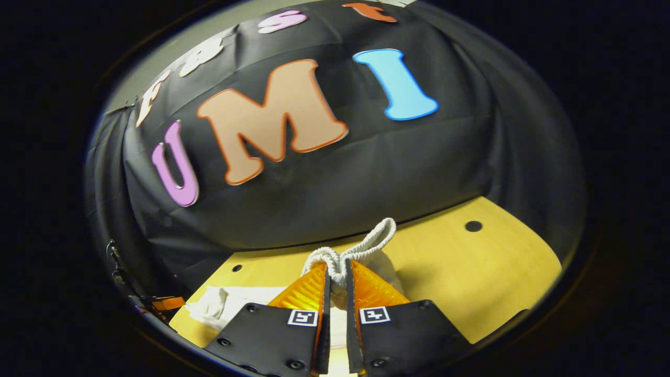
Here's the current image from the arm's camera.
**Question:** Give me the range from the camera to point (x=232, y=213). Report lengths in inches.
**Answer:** 17 inches

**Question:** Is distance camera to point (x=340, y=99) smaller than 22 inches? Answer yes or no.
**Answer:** Yes

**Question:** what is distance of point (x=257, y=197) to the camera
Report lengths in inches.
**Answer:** 17 inches

